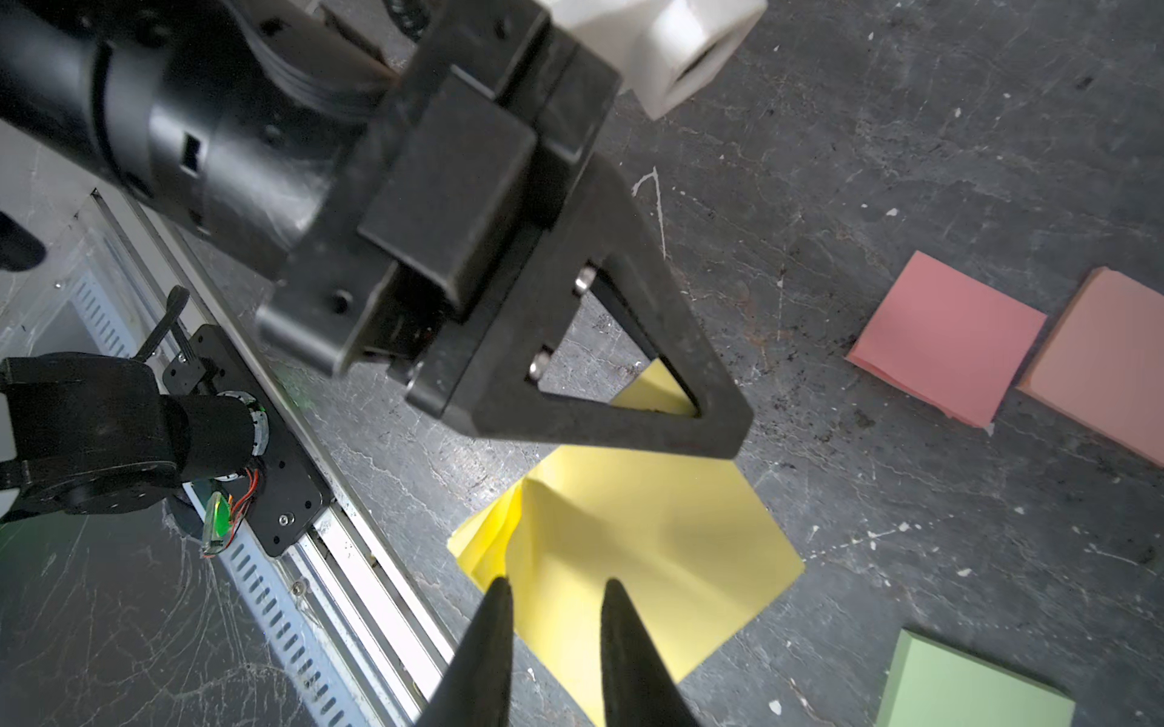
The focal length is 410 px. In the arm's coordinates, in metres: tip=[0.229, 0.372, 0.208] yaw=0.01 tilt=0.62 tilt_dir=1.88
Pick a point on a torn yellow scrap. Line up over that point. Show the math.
Torn yellow scrap: at (664, 523)
Going straight down, the gripper lands at: (620, 479)
Offset right in the picture ~ 0.024 m
Offset up in the picture ~ 0.010 m, after correcting for the viewing angle (in raw pixels, the point is below the landing spot)
Picture right, in the arm's axes = (cos(yaw), sin(yaw)) = (cos(0.01), sin(0.01)) = (1.000, 0.010)
Picture up, in the arm's axes = (-sin(yaw), cos(yaw)) = (-0.010, 1.000)
Move = offset right * picture right + offset up * picture up = 0.024 * (1.000, 0.010) + 0.010 * (-0.010, 1.000) = (0.024, 0.010) m
New position = tip + move = (0.229, 0.372) + (0.024, 0.010) = (0.253, 0.382) m
Length of the move = sqrt(0.024**2 + 0.010**2) = 0.026 m
Lined up already (within 0.02 m)? 0.026 >= 0.02, so no
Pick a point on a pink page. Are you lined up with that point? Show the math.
Pink page: at (947, 337)
Going straight down, the gripper lands at: (620, 479)
Offset right in the picture ~ 0.200 m
Offset up in the picture ~ 0.087 m
Picture right, in the arm's axes = (cos(yaw), sin(yaw)) = (cos(0.01), sin(0.01)) = (1.000, 0.010)
Picture up, in the arm's axes = (-sin(yaw), cos(yaw)) = (-0.010, 1.000)
Move = offset right * picture right + offset up * picture up = 0.200 * (1.000, 0.010) + 0.087 * (-0.010, 1.000) = (0.199, 0.089) m
New position = tip + move = (0.229, 0.372) + (0.199, 0.089) = (0.428, 0.461) m
Length of the move = sqrt(0.199**2 + 0.089**2) = 0.218 m
Lined up (within 0.02 m)? 0.218 >= 0.02, so no
